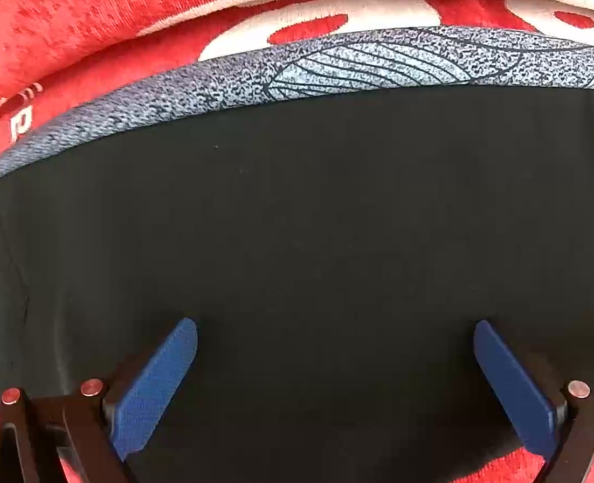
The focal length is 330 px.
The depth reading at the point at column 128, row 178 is five inches.
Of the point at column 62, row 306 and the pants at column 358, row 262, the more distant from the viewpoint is the point at column 62, row 306.
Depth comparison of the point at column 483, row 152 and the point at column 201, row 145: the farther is the point at column 201, row 145.
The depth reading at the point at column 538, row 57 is four inches.
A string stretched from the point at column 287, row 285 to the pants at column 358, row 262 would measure one inch.
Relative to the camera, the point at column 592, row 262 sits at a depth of three inches.
